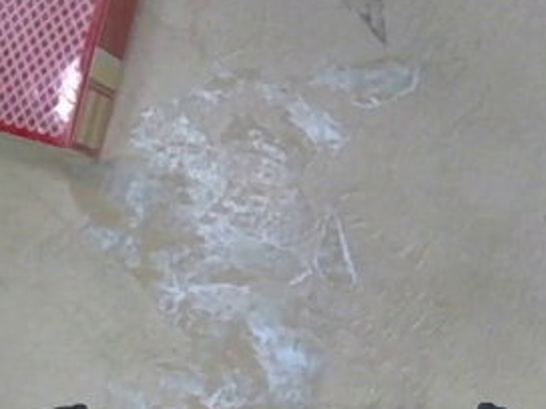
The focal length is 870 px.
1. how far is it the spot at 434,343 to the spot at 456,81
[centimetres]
roughly 7.8 cm
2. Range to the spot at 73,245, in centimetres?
The spot at 73,245 sits about 28.6 cm away.
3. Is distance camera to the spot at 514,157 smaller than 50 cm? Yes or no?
yes
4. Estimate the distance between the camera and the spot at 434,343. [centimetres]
The depth is 25.6 cm.
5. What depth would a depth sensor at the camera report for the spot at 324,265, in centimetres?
It's roughly 26.6 cm from the lens.
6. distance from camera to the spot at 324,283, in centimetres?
26.6 cm.
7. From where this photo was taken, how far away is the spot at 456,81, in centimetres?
Roughly 26.3 cm.
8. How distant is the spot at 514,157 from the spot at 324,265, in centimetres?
About 6.4 cm apart.
